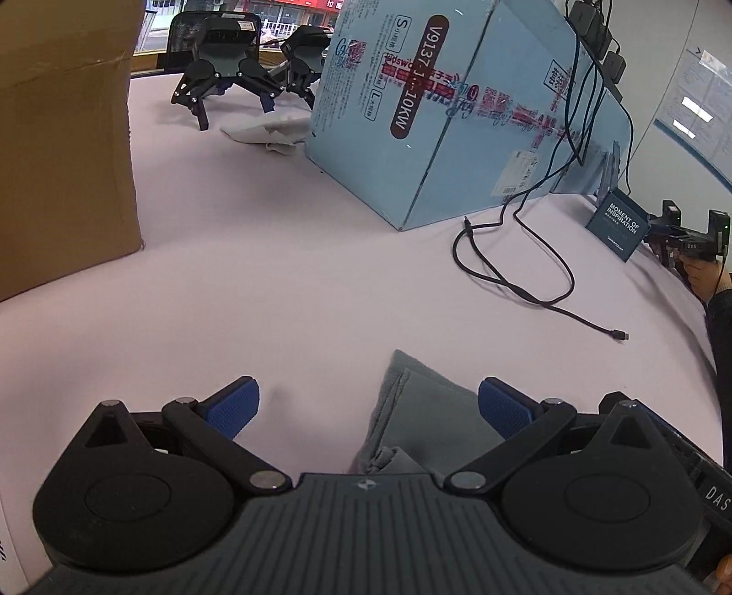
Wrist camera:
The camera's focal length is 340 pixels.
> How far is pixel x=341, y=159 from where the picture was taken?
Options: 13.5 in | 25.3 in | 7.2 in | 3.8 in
13.5 in
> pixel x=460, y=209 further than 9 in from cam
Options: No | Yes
Yes
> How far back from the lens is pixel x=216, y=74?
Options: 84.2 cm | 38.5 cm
38.5 cm
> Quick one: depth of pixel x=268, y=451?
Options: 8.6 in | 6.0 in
6.0 in
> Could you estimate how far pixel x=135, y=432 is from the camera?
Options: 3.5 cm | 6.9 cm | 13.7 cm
6.9 cm
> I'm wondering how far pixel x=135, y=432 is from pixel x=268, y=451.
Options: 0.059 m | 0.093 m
0.093 m
